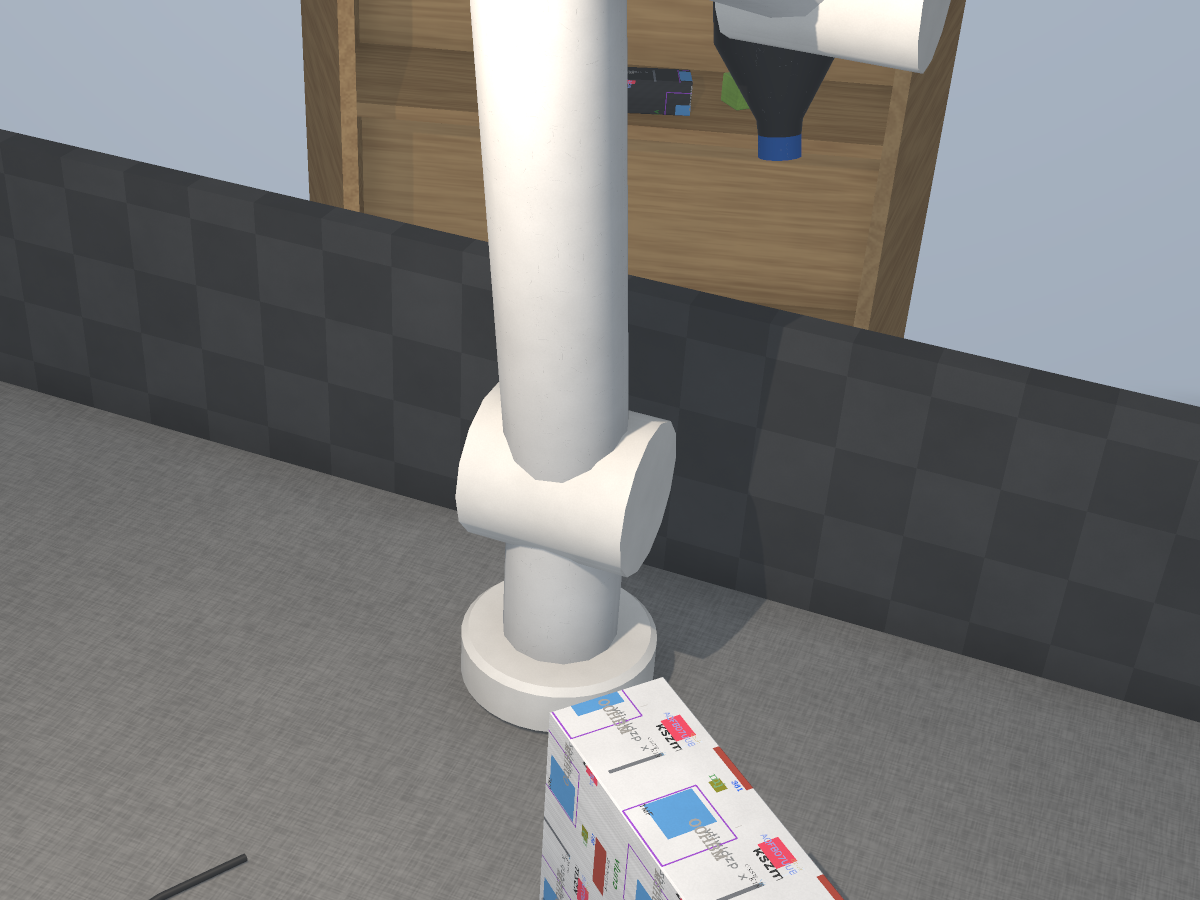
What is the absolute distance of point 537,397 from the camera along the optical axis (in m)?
0.82

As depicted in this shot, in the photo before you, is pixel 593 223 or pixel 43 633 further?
pixel 43 633

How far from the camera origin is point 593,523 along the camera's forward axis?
86.0 cm

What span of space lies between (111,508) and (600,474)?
0.41 metres

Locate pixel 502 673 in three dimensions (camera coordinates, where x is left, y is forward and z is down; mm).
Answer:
(56, 928, 129)

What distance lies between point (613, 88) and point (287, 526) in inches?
19.22

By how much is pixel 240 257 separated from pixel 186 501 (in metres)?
0.17

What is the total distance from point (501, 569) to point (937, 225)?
2032 mm

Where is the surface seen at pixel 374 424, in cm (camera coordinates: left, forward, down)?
(15.6, 110.8, -1.8)

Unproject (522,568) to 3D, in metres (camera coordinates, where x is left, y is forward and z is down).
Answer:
(0.044, 0.911, 0.067)

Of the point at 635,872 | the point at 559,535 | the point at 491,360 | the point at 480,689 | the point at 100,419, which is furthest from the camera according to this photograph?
the point at 100,419

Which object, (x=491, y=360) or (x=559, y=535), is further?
(x=491, y=360)

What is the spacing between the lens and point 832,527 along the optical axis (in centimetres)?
100.9

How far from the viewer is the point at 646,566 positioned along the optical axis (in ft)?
3.54

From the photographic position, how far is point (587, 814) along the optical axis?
696 mm

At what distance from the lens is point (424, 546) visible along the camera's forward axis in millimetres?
1083

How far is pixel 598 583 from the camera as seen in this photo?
2.997ft

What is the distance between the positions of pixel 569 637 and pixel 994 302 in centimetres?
223.4

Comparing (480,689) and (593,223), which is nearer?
(593,223)

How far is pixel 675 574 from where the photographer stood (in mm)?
1073

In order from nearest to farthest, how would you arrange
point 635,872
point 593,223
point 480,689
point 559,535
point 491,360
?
1. point 635,872
2. point 593,223
3. point 559,535
4. point 480,689
5. point 491,360

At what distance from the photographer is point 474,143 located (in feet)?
6.39

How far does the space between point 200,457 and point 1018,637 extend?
1.907 feet
